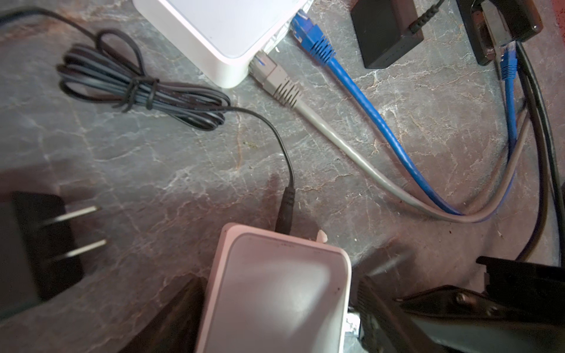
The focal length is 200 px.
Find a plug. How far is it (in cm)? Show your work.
Position in the image: (51, 270)
Edges: (52, 195), (52, 296)
Apparent size = 296 - 195 = 101 px
Physical size ≈ 3.4 cm
Depth = focal length · physical size / apparent size = 200 · 3.4 / 101 = 6.7 cm
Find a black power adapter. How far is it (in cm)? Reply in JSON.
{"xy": [387, 22], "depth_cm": 14.1}
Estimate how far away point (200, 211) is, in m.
0.104
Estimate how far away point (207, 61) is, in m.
0.103
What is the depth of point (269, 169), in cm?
12.1
